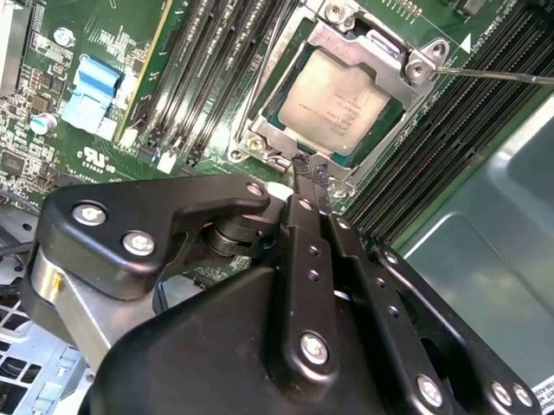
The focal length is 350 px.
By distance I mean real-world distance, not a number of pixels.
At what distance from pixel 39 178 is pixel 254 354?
18.2 cm

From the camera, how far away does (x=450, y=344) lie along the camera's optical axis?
94 millimetres

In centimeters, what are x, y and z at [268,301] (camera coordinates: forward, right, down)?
(7.8, -0.2, 2.2)

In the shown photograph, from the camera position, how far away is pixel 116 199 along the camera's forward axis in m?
0.08

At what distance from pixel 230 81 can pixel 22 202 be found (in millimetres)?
142

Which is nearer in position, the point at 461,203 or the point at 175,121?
the point at 175,121

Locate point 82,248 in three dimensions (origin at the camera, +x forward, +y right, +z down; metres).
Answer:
(0.064, -0.036, 0.008)

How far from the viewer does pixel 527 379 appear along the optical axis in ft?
0.41

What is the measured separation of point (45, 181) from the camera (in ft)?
0.62

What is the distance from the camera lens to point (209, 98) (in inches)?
6.48

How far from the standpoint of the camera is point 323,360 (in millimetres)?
61

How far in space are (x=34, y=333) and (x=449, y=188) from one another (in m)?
0.27

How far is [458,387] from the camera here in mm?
85

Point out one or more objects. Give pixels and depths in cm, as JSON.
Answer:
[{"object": "shiny cpu cover", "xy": [369, 42], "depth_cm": 14.8}, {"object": "thin metal locking lever", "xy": [498, 77], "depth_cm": 12.4}]

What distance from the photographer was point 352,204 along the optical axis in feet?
0.65

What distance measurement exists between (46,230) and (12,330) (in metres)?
0.20

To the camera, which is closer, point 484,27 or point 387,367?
point 387,367

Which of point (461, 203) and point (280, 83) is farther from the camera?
point (461, 203)
